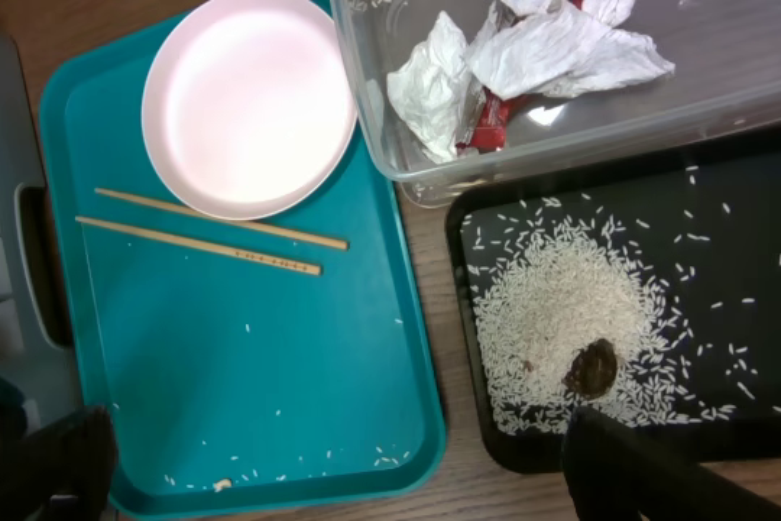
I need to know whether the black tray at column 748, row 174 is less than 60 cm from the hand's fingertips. Yes
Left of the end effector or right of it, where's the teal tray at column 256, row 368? left
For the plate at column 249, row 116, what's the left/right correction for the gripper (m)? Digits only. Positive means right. -0.076
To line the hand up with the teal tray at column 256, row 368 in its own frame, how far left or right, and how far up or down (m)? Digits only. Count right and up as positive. -0.068, -0.171
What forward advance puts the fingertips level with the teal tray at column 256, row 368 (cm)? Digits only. 24.1
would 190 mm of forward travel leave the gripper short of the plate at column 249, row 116 Yes
